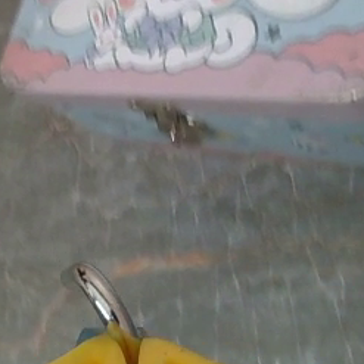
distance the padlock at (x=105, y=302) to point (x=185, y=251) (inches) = 6.4
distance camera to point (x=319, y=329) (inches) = 8.8
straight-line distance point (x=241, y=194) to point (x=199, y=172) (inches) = 1.0
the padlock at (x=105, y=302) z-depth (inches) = 4.1
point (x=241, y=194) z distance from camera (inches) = 10.1
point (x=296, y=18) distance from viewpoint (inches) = 7.0
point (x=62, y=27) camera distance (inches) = 9.5
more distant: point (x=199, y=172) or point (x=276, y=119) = point (x=199, y=172)
